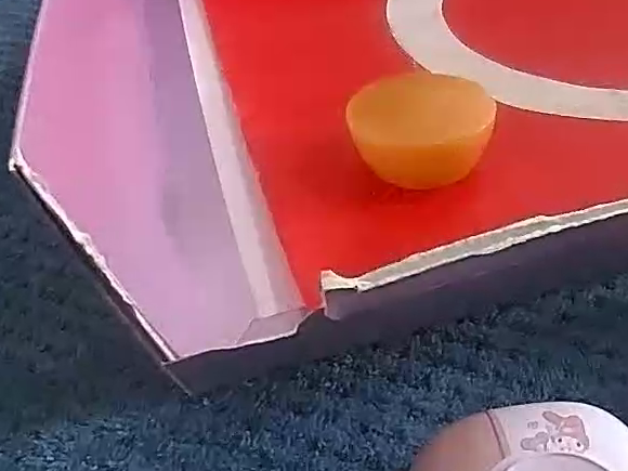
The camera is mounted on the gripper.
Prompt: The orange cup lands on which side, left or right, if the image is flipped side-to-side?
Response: Left.

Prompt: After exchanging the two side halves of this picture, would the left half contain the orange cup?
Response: Yes.

